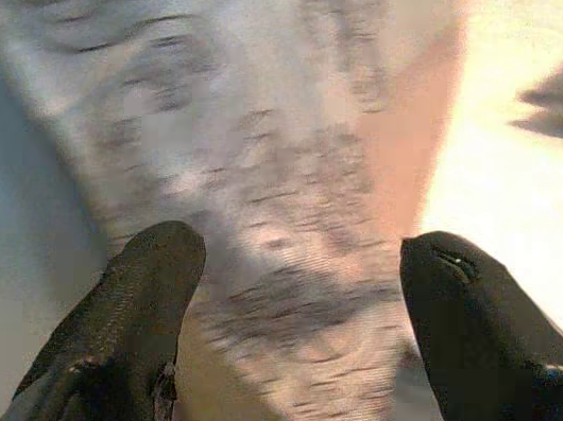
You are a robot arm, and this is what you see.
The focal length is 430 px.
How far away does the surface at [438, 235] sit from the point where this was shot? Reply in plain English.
The z-distance from the camera to the surface at [438, 235] is 0.091 metres.

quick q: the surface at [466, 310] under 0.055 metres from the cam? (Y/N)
N

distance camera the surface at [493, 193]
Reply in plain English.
The surface at [493, 193] appears at a camera distance of 0.430 metres.

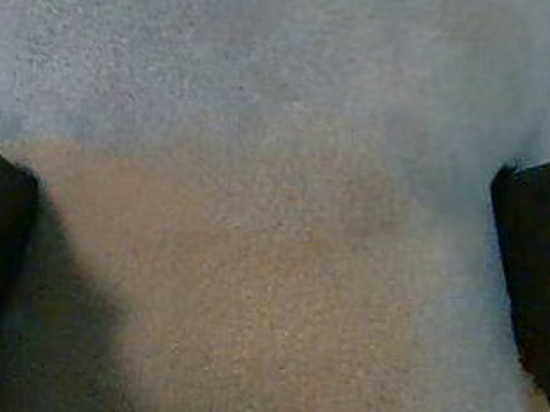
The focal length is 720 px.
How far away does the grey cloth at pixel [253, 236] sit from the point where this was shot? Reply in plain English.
The z-distance from the camera to the grey cloth at pixel [253, 236] is 0.090 metres.

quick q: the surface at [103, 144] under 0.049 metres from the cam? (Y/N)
N

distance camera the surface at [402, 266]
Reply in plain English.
The surface at [402, 266] appears at a camera distance of 0.091 metres.

